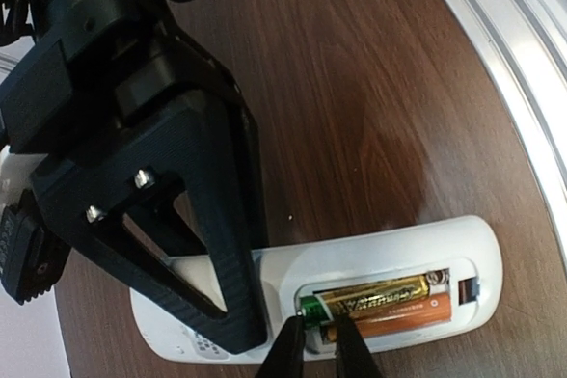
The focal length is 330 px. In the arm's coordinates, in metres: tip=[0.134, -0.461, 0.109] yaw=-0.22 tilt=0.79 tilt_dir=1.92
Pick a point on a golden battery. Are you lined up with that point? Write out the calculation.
Golden battery: pixel (359, 301)
Where the gripper would land if lowered vertically: (324, 328)
Gap right in the picture ~ 0.010 m
Gap up in the picture ~ 0.009 m
Picture right, in the arm's axes = (cos(yaw), sin(yaw)) = (cos(-0.22), sin(-0.22)) = (0.976, -0.218)
Picture up, in the arm's axes = (-sin(yaw), cos(yaw)) = (0.218, 0.976)
Move = gap right * picture right + gap up * picture up = 0.010 * (0.976, -0.218) + 0.009 * (0.218, 0.976) = (0.012, 0.007) m
Goal = tip + move = (0.134, -0.461) + (0.012, 0.007) = (0.146, -0.454) m
Distance to move = sqrt(0.012**2 + 0.007**2) = 0.014 m
Lined up (within 0.02 m)? 0.014 < 0.02, so yes
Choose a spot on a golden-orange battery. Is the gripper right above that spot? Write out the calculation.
Golden-orange battery: pixel (417, 313)
Where the gripper would land if lowered vertically: (324, 328)
Gap right in the picture ~ 0.026 m
Gap up in the picture ~ 0.003 m
Picture right, in the arm's axes = (cos(yaw), sin(yaw)) = (cos(-0.22), sin(-0.22)) = (0.976, -0.218)
Picture up, in the arm's axes = (-sin(yaw), cos(yaw)) = (0.218, 0.976)
Move = gap right * picture right + gap up * picture up = 0.026 * (0.976, -0.218) + 0.003 * (0.218, 0.976) = (0.026, -0.003) m
Goal = tip + move = (0.134, -0.461) + (0.026, -0.003) = (0.160, -0.464) m
Distance to move = sqrt(0.026**2 + (-0.003)**2) = 0.026 m
Lined up (within 0.02 m)? 0.026 >= 0.02, so no
